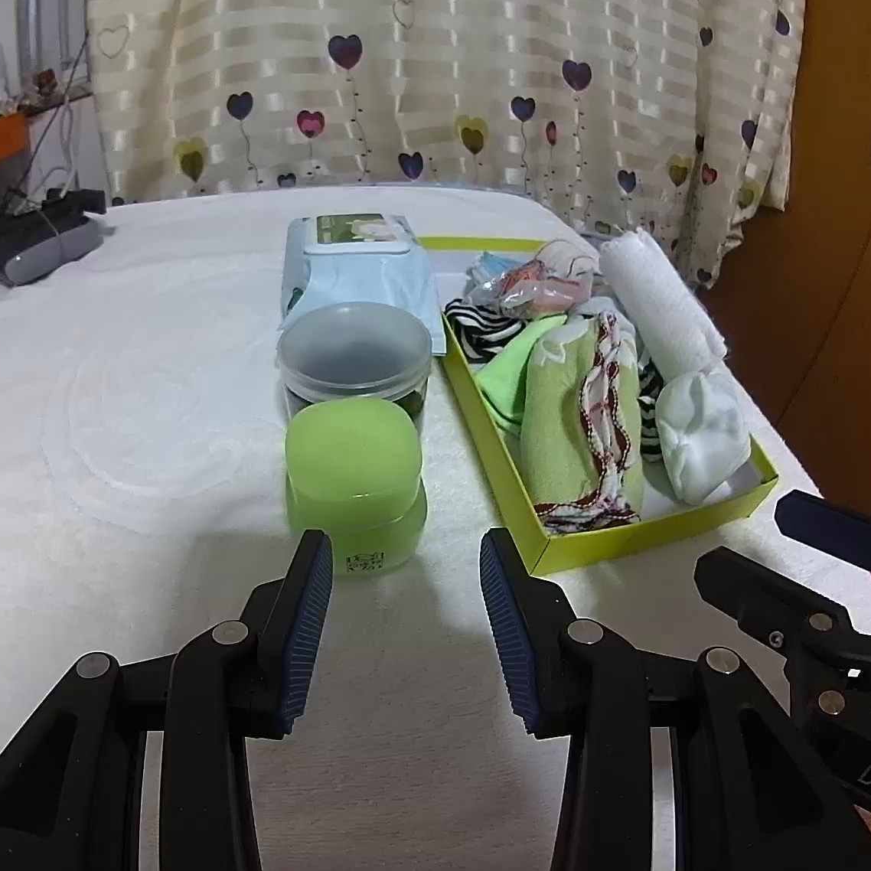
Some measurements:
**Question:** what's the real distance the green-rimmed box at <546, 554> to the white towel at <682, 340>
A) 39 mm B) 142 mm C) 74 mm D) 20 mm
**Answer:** B

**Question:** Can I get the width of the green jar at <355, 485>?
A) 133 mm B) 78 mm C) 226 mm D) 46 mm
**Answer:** D

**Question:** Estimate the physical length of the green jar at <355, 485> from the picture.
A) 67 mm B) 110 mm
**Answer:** A

